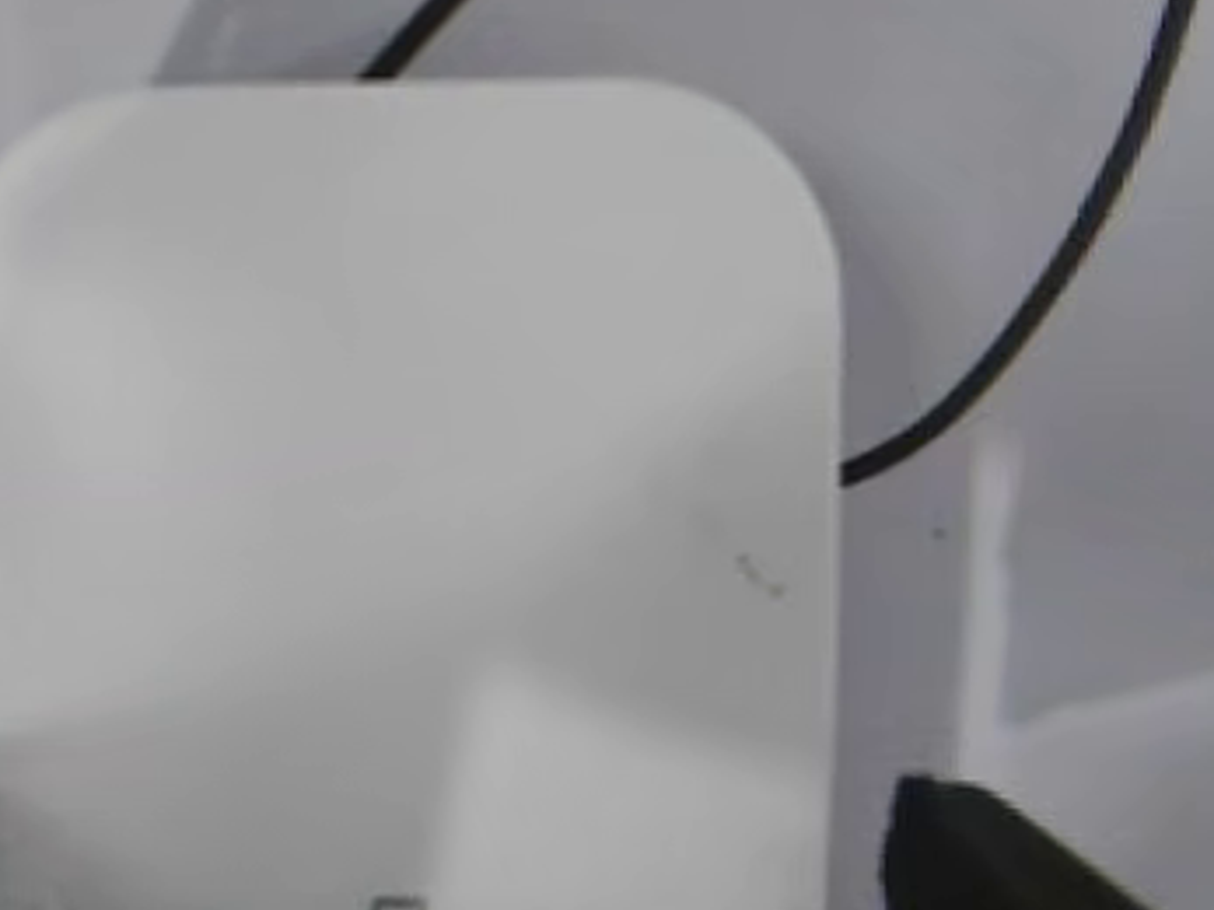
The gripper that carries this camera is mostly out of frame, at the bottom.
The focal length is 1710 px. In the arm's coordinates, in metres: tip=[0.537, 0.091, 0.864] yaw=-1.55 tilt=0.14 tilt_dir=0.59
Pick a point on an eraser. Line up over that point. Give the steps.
Eraser: at (397, 467)
Going straight down, the gripper lands at: (404, 902)
Offset right in the image ≈ 0.000 m
Offset up in the image ≈ 0.032 m
Image right, in the arm's axes = (cos(yaw), sin(yaw)) = (cos(-1.55), sin(-1.55)) = (0.021, -1.000)
Image up, in the arm's axes = (-sin(yaw), cos(yaw)) = (1.000, 0.021)
Move = offset right · image right + offset up · image up = 0.000 · (0.021, -1.000) + 0.032 · (1.000, 0.021) = (0.032, 0.001) m
Target = tip + move = (0.537, 0.091) + (0.032, 0.001) = (0.569, 0.092) m
Distance to move = √(0.032² + 0.001²) = 0.032 m
Lined up before the move (within 0.02 m)? 0.032 ≥ 0.02, so no
